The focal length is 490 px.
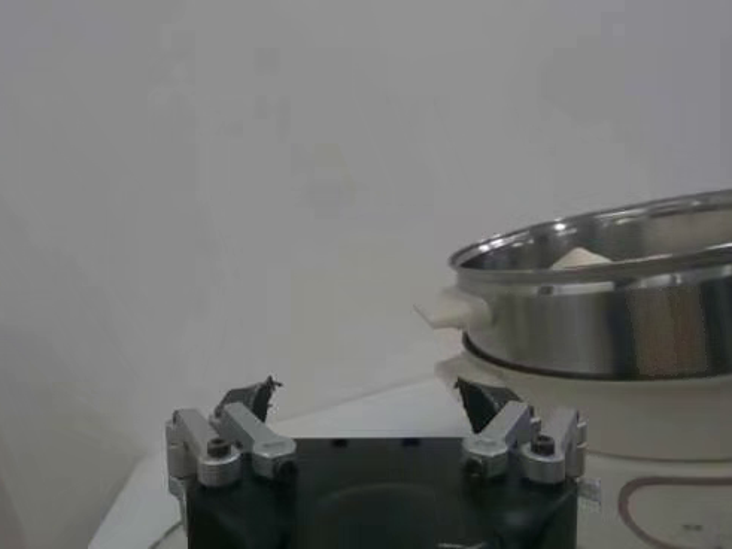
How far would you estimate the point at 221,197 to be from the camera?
66.3 cm

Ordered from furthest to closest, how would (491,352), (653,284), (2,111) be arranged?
(2,111)
(491,352)
(653,284)

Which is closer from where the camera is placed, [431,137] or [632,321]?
[632,321]

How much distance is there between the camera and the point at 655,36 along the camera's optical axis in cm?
80.0

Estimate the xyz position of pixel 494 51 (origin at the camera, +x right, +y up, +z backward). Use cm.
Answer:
(18.7, 32.6, -73.5)

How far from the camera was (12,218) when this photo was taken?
0.611 meters

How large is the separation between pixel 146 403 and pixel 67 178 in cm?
32.0

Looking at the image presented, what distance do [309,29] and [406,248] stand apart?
1.083 feet

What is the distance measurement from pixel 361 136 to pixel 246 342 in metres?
0.333

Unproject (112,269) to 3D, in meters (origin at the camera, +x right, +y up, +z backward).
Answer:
(-0.342, 0.007, -0.642)

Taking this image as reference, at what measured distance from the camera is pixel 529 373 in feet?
1.118

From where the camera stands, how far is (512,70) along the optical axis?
0.745 meters

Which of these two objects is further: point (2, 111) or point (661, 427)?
point (2, 111)

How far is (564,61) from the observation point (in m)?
0.764

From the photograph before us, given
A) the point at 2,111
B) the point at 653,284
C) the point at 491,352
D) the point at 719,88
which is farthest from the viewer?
the point at 719,88

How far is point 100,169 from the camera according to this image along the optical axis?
62.7 cm

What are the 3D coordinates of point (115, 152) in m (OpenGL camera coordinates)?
(-0.330, 0.160, -0.629)

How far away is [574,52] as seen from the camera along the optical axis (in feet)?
2.517

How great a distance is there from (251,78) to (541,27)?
43.9 centimetres

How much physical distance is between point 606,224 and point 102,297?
625 mm

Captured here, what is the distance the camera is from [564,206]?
0.783m

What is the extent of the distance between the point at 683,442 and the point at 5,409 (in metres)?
0.760
